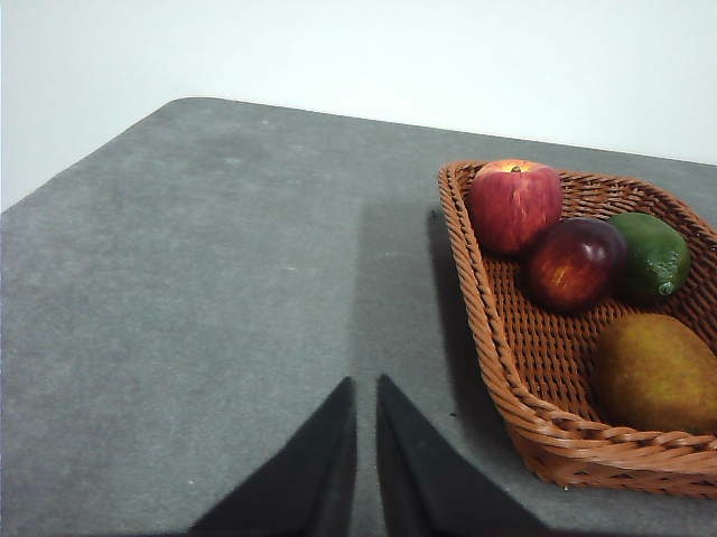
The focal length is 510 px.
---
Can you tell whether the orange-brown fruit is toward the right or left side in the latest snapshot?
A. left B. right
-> B.
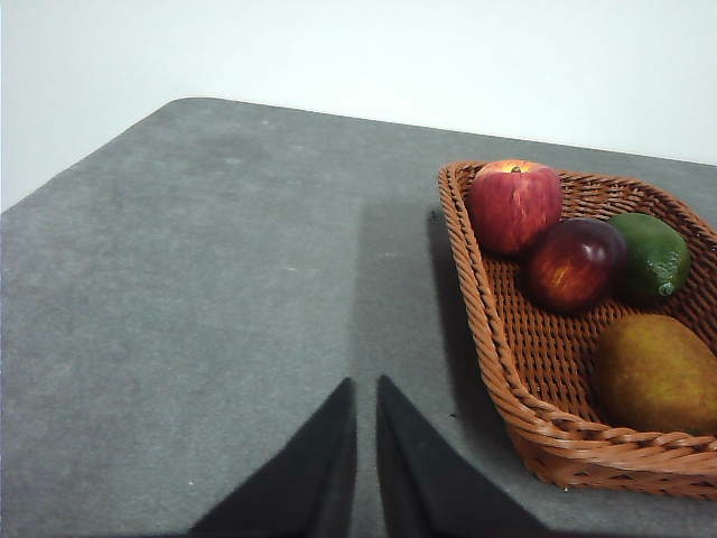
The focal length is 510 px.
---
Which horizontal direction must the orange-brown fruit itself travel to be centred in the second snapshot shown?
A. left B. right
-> A.
